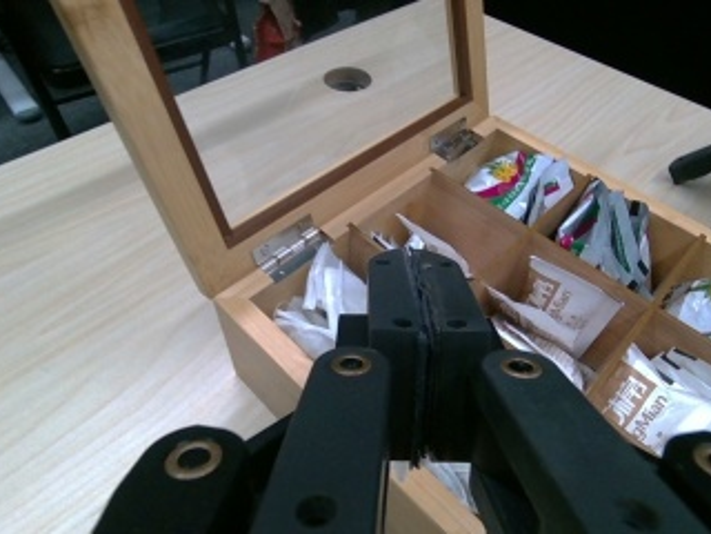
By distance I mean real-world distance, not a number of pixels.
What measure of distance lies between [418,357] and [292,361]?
133 millimetres

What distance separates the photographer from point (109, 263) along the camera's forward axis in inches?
13.19

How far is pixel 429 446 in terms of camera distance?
0.282 ft

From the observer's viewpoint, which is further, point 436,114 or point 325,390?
point 436,114

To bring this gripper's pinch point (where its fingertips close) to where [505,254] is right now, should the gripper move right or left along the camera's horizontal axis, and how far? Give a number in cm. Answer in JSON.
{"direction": "right", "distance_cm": 6.6}

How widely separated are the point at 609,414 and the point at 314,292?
0.495 feet

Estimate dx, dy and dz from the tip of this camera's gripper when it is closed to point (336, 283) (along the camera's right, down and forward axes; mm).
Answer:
(-22, 1, 122)

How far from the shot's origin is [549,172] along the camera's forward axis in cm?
29.4

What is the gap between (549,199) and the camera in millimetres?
297

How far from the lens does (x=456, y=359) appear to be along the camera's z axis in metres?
0.081

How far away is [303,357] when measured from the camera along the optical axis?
209mm

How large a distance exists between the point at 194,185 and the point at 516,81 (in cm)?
41.7

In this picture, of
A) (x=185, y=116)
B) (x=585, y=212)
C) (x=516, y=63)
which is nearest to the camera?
(x=185, y=116)

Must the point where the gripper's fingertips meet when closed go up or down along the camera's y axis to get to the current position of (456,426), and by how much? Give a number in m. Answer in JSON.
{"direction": "down", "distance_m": 0.020}

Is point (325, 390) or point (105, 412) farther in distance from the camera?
point (105, 412)

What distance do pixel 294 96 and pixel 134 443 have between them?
198mm

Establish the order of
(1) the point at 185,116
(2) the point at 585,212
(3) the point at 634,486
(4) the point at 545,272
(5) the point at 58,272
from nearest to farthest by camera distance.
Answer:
1. (3) the point at 634,486
2. (1) the point at 185,116
3. (4) the point at 545,272
4. (2) the point at 585,212
5. (5) the point at 58,272

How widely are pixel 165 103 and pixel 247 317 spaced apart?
0.313ft

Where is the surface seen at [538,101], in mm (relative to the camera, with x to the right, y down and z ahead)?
(186, -168, 483)

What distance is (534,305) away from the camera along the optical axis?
26.5 centimetres

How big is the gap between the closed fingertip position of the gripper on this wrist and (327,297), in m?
0.121

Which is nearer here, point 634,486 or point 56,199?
point 634,486

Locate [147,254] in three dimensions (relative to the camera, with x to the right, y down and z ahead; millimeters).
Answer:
(-145, -9, 341)

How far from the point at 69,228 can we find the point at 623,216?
0.369 meters

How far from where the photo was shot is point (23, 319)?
0.305 metres

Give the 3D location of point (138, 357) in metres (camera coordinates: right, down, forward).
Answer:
(-0.129, 0.054, 0.289)

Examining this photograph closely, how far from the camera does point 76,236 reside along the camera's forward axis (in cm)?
35.0
